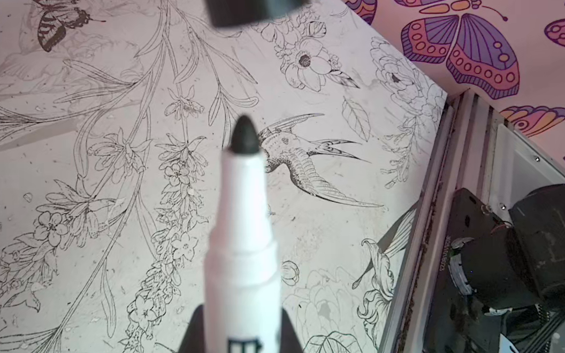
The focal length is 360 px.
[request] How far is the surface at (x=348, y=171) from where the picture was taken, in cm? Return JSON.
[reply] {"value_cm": 40.8}
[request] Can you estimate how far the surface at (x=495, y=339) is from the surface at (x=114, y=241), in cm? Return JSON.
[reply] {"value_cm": 36.7}
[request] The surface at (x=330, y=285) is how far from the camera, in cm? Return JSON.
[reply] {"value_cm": 34.2}
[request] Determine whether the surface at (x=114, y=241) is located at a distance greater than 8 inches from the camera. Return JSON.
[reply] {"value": true}
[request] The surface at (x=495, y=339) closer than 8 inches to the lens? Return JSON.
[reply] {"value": false}
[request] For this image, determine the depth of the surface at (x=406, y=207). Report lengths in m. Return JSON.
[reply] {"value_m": 0.432}
